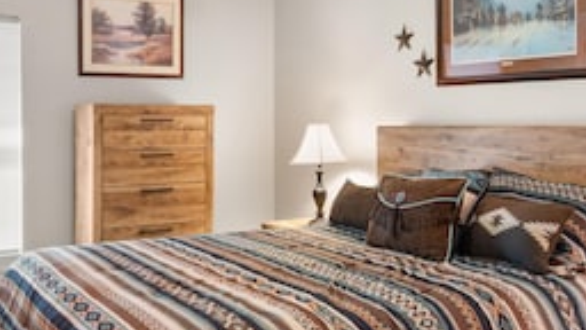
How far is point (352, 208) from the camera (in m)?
3.39
